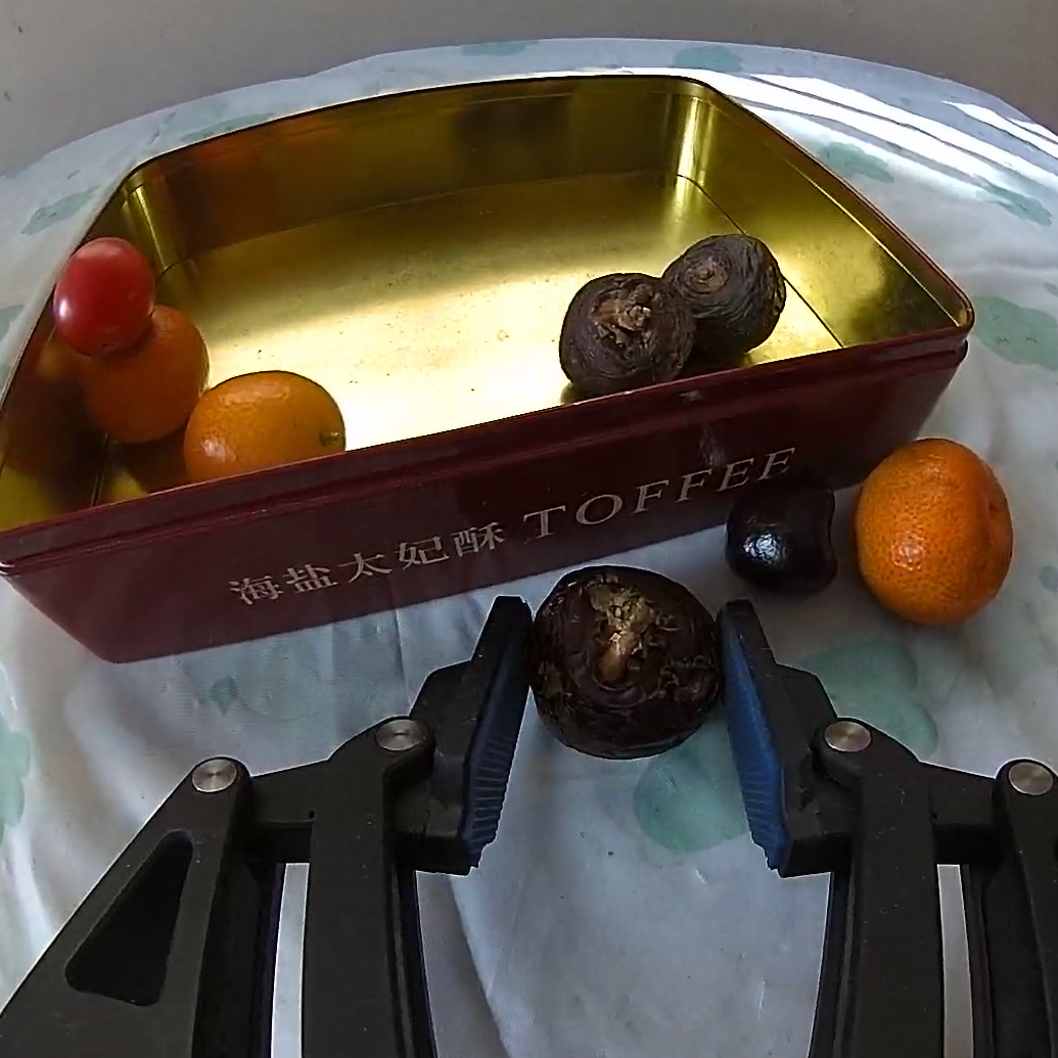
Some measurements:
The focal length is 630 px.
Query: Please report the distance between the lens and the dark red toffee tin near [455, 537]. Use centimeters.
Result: ~11.5 centimeters
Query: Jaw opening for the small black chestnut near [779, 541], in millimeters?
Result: ~23 millimeters
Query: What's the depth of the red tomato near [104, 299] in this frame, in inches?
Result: ~4.5 inches
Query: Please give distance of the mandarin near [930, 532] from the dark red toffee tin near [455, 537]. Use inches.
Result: ~3.7 inches
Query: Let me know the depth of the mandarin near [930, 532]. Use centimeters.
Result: ~11.5 centimeters
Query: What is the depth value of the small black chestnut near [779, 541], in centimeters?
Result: ~12.7 centimeters
